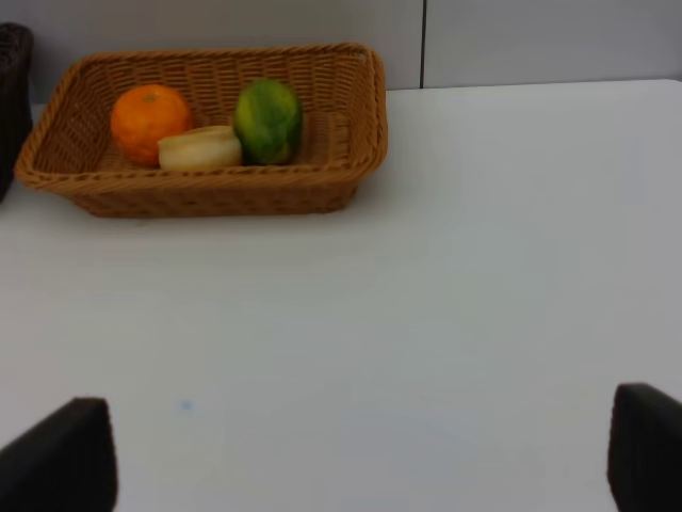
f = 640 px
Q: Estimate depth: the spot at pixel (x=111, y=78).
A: 642 millimeters from the camera.
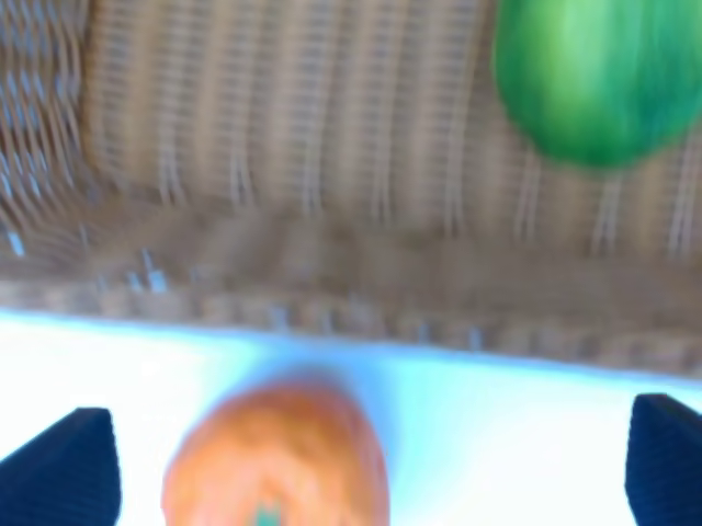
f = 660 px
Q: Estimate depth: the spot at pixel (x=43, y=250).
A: 190 millimeters from the camera.
